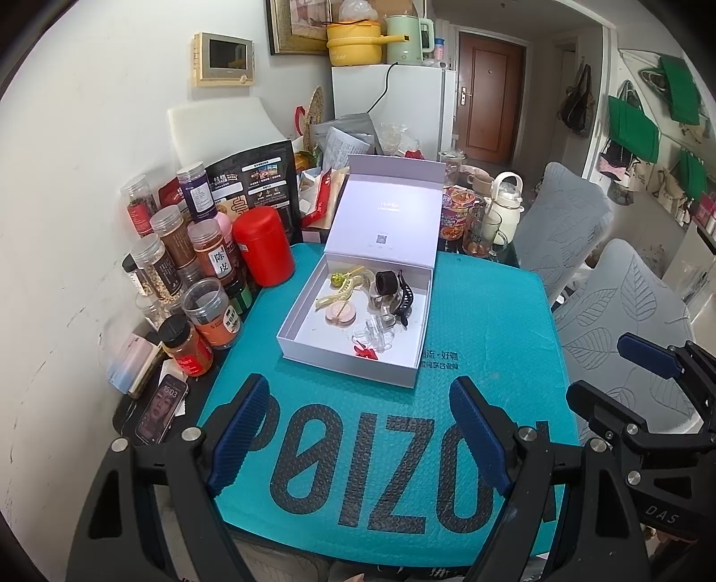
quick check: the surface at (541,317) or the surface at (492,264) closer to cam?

surface at (541,317)

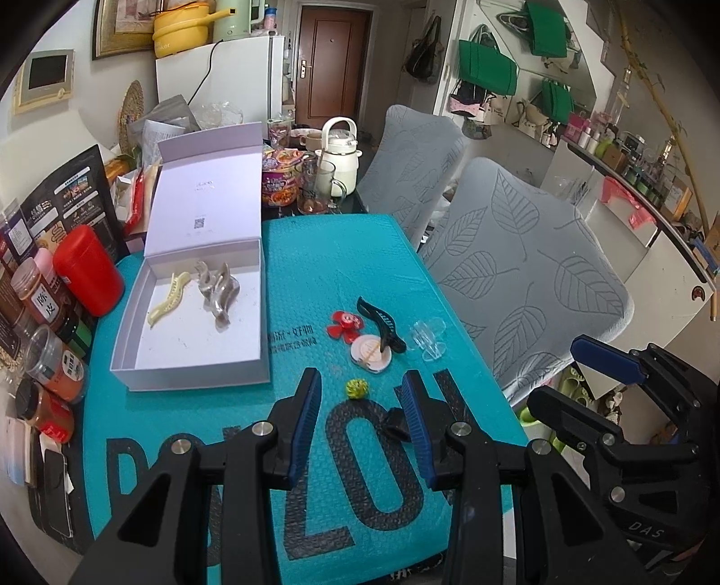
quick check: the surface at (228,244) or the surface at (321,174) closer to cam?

surface at (228,244)

